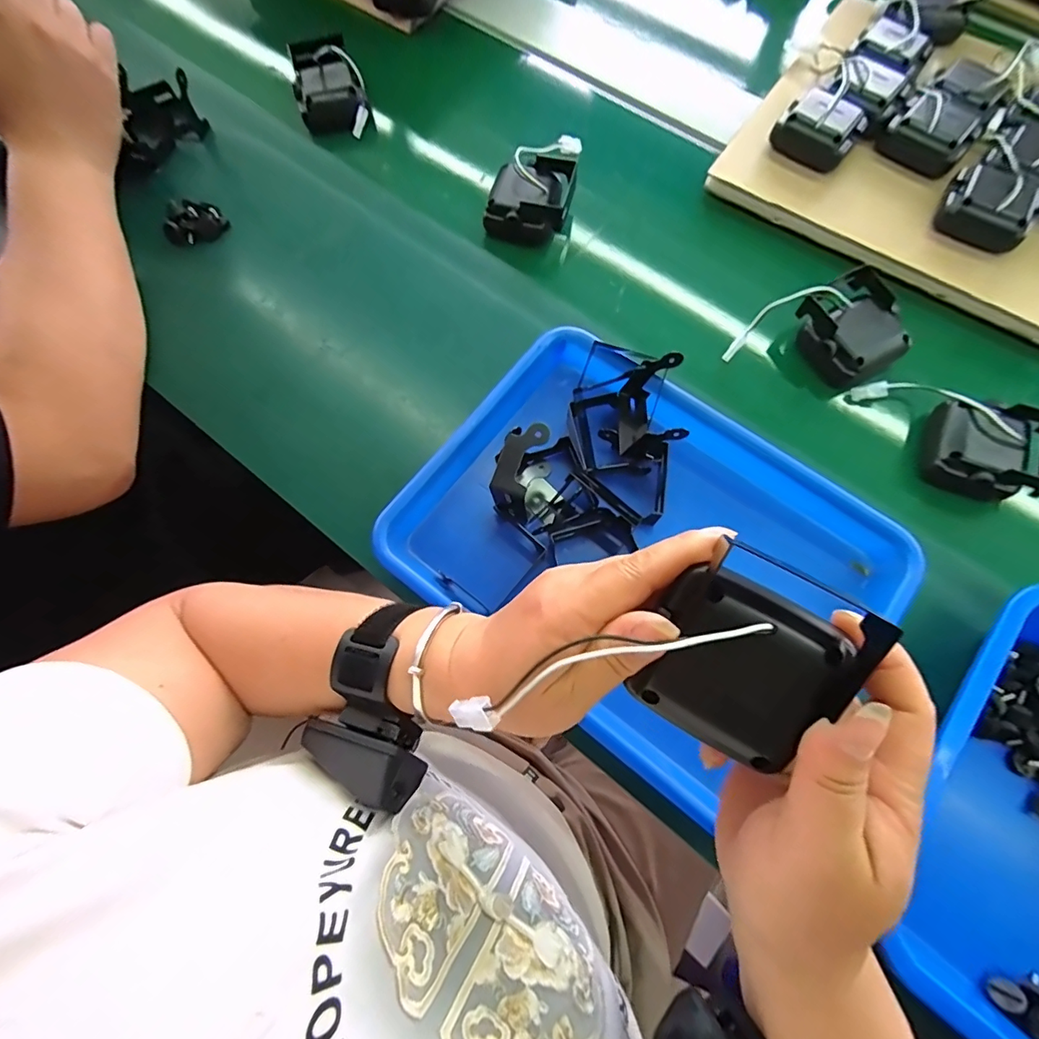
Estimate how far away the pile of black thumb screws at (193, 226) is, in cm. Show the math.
Opposite edges: (163, 225), (231, 225)
Actual span ≈ 6.5 cm
Span in pixels = 231 − 163 = 68 px
Focal length ≈ 480 px
Distance from the camera = focal length × actual span / span in pixels = 480 × 6.5 / 68 = 45.9 cm
